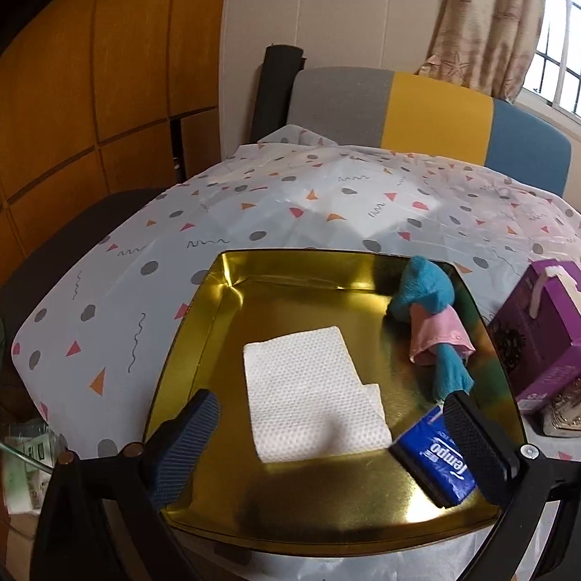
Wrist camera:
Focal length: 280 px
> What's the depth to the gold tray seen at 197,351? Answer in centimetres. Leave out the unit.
24.3
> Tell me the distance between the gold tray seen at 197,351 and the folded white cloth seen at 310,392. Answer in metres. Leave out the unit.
0.117
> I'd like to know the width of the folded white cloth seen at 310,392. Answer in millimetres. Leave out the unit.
111
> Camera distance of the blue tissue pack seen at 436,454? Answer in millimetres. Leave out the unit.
170
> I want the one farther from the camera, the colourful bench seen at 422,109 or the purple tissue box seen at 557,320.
colourful bench
